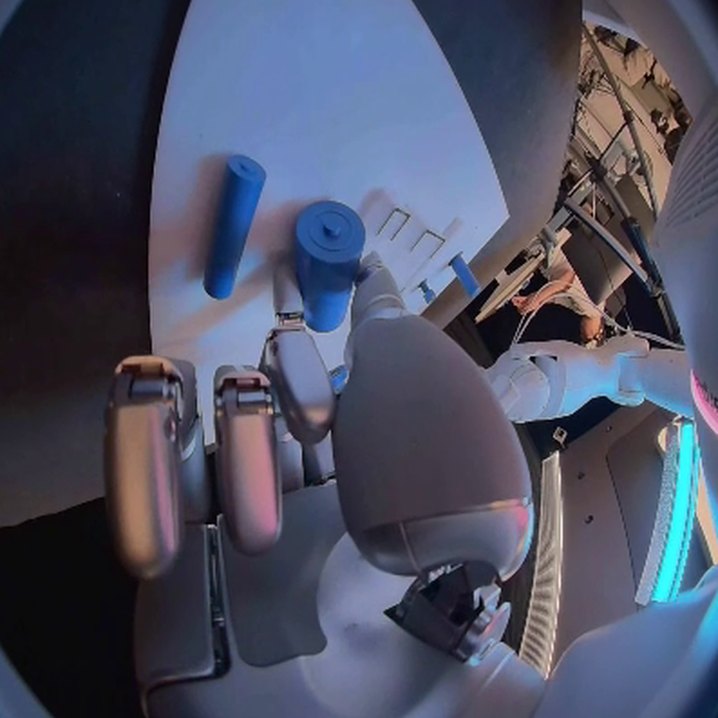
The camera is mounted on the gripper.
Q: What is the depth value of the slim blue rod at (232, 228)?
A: Approximately 7.4 centimeters.
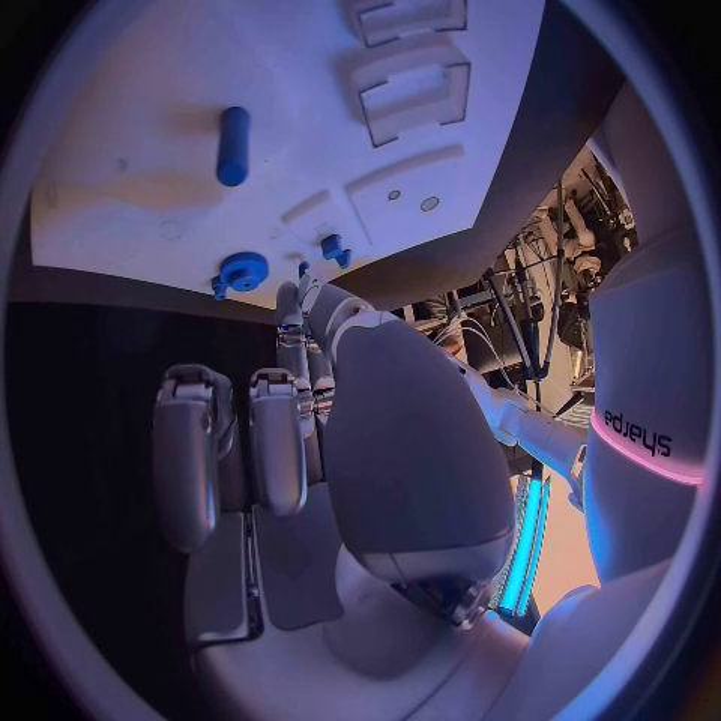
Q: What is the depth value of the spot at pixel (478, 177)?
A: Approximately 16.5 centimeters.
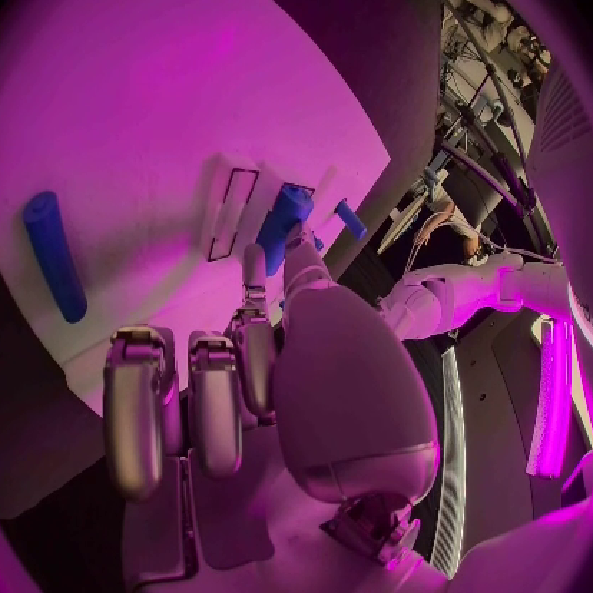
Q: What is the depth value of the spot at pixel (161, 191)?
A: Approximately 7.4 centimeters.
